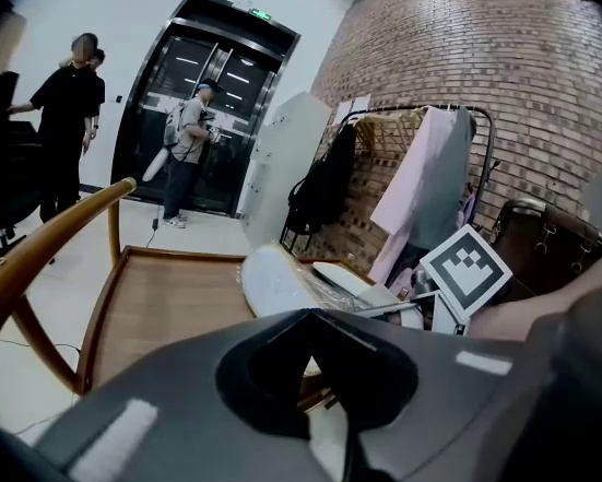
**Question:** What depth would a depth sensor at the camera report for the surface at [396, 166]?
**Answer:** 38.0 inches

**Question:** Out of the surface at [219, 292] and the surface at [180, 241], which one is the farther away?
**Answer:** the surface at [180, 241]

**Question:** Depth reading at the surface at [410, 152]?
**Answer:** 18.2 inches

